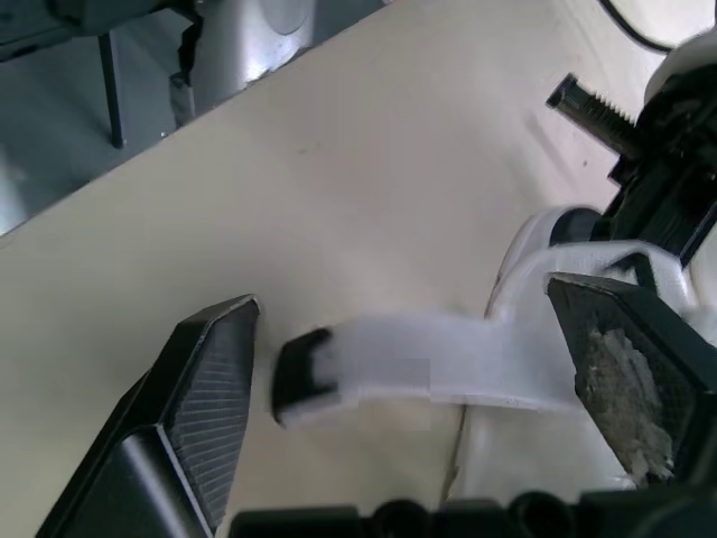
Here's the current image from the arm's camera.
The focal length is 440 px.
The surface at [529, 224] is at a depth of 201 millimetres.
Of the two, the surface at [634, 186] and the surface at [276, 369], the farther is the surface at [634, 186].
The surface at [149, 285] sits 96 millimetres from the camera.
The distance separating the surface at [585, 363] and the surface at [634, 186] is roughly 104 millimetres.
Measured from the camera, the closer of the surface at [555, 98] and the surface at [176, 382] is the surface at [176, 382].
The surface at [585, 363] sits 86 millimetres from the camera.
Taking depth into account, the surface at [529, 224] and the surface at [555, 98] are 60 millimetres apart.
